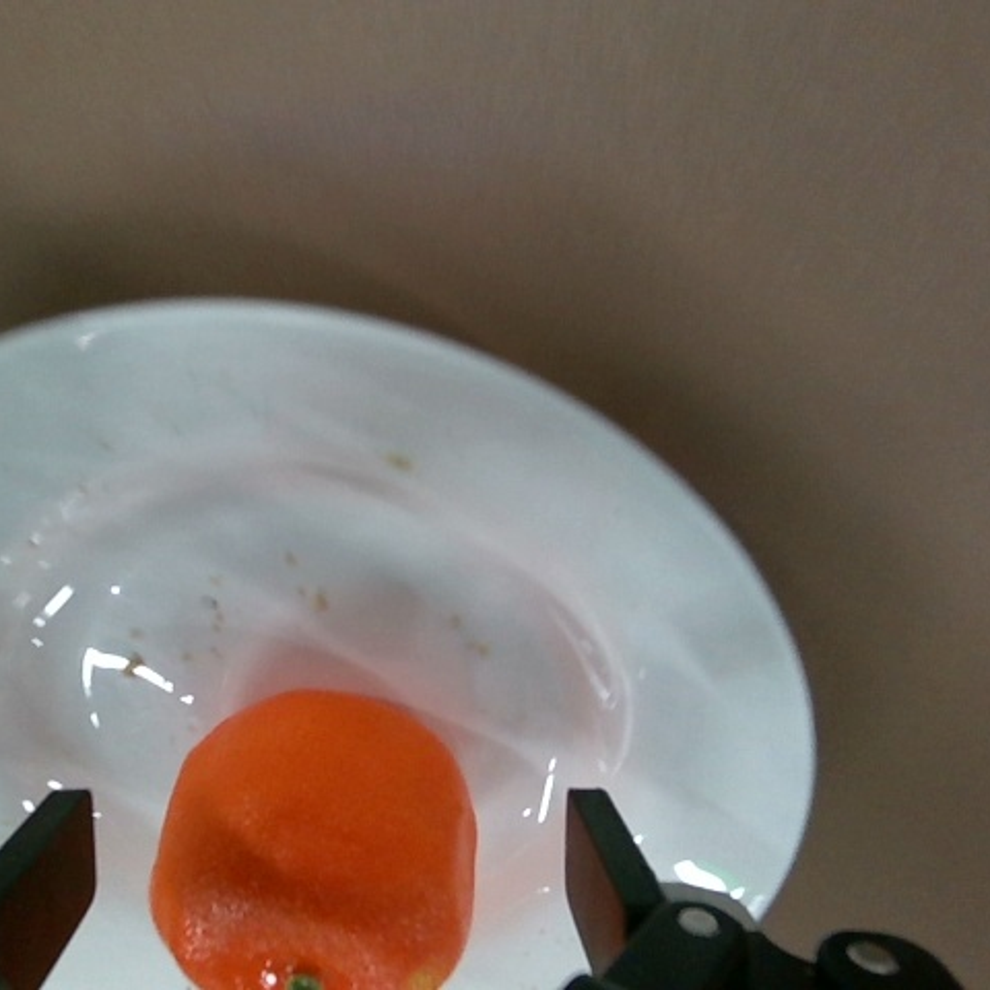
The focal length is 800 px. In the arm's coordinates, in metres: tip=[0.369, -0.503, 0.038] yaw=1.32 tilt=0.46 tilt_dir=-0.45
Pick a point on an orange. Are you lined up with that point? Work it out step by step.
Orange: pixel (318, 840)
Going straight down, the gripper lands at: (331, 806)
Gap right in the picture ≈ -0.001 m
Gap up in the picture ≈ 0.001 m
Picture right, in the arm's axes = (cos(yaw), sin(yaw)) = (cos(1.32), sin(1.32)) = (0.248, 0.969)
Picture up, in the arm's axes = (-sin(yaw), cos(yaw)) = (-0.969, 0.248)
Move = gap right × picture right + gap up × picture up = -0.001 × (0.248, 0.969) + 0.001 × (-0.969, 0.248) = (-0.001, -0.001) m
Goal = tip + move = (0.369, -0.503) + (-0.001, -0.001) = (0.368, -0.504) m
Distance to move = √((-0.001)² + (-0.001)²) = 0.001 m
Lined up (within 0.02 m)? 0.001 < 0.02, so yes
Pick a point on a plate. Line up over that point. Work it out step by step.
Plate: pixel (124, 524)
Going straight down, the gripper lands at: (331, 806)
Gap right in the picture ≈ -0.049 m
Gap up in the picture ≈ 0.044 m
Picture right, in the arm's axes = (cos(yaw), sin(yaw)) = (cos(1.32), sin(1.32)) = (0.248, 0.969)
Picture up, in the arm's axes = (-sin(yaw), cos(yaw)) = (-0.969, 0.248)
Move = gap right × picture right + gap up × picture up = -0.049 × (0.248, 0.969) + 0.044 × (-0.969, 0.248) = (-0.055, -0.037) m
Goal = tip + move = (0.369, -0.503) + (-0.055, -0.037) = (0.314, -0.540) m
Distance to move = √((-0.055)² + (-0.037)²) = 0.066 m
Lined up to begin with (within 0.02 m)? 0.066 ≥ 0.02, so no
